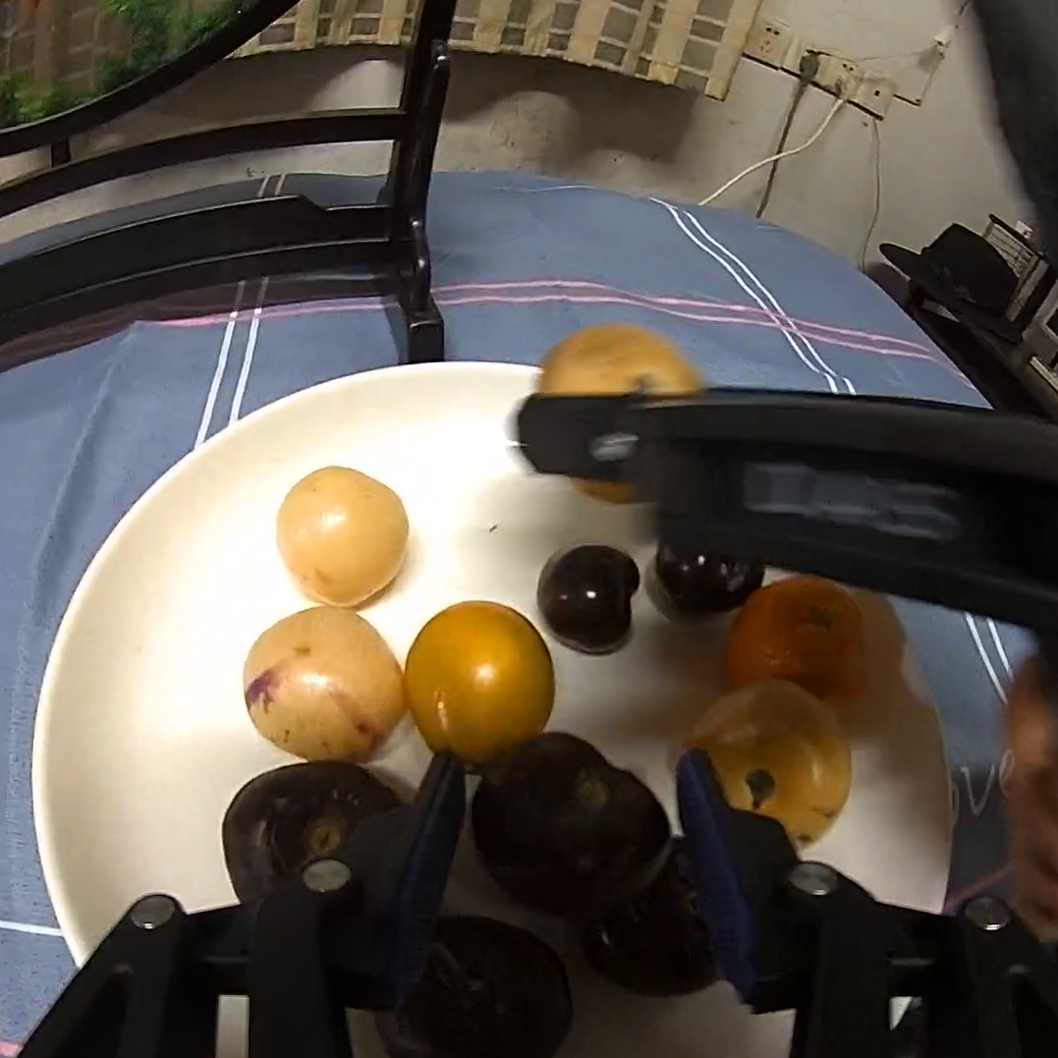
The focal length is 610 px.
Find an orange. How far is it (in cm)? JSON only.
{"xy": [800, 630], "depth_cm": 16.0}
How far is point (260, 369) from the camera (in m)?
0.23
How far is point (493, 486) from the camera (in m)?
0.21
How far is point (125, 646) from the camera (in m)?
0.13
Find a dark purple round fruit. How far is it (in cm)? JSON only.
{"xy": [586, 585], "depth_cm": 17.0}
